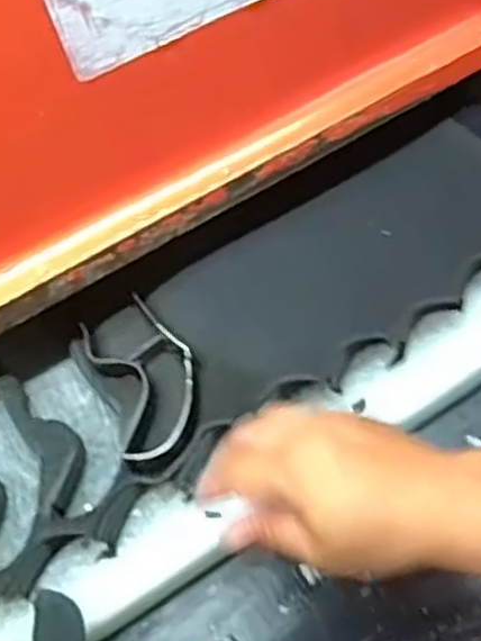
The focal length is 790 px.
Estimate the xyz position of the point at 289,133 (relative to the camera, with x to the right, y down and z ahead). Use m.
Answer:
(0.035, -0.127, 0.532)

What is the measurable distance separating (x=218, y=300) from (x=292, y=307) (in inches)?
2.03

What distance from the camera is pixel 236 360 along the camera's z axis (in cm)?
52.3

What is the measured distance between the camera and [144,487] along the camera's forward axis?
0.51 meters

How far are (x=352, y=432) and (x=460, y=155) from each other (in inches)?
11.25

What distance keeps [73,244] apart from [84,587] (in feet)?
0.68

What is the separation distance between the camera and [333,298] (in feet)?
1.75

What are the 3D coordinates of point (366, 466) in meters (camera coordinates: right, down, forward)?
(0.061, 0.069, 0.371)

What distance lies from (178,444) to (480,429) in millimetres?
212

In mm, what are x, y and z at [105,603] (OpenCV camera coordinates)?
(-77, 166, 483)

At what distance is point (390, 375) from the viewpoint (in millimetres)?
531

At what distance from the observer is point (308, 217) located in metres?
0.58

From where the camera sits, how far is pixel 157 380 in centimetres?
53.1

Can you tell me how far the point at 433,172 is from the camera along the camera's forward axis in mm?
573

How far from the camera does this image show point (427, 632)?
0.45 meters

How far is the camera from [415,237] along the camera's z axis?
54.7cm

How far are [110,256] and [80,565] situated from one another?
0.19 metres
